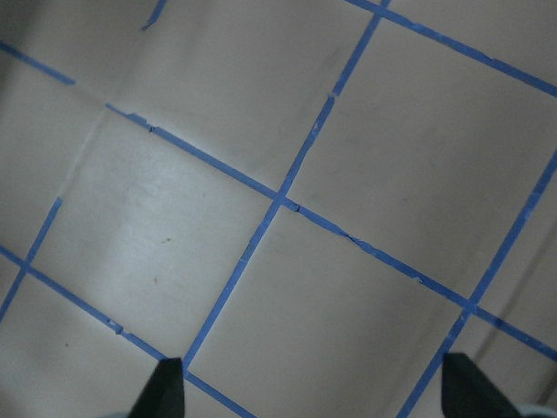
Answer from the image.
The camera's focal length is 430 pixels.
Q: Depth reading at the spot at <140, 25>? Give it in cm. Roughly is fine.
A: Roughly 52 centimetres from the viewpoint.
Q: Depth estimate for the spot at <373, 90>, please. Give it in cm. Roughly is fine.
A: The camera is 48 centimetres from the spot at <373, 90>.
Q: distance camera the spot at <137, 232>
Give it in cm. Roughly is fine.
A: I'd say 52 centimetres.
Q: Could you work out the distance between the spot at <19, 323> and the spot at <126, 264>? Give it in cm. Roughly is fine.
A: They're about 17 centimetres apart.
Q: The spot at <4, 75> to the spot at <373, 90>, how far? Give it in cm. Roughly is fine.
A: Roughly 47 centimetres.
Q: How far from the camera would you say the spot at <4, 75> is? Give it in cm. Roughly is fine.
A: 56 centimetres.
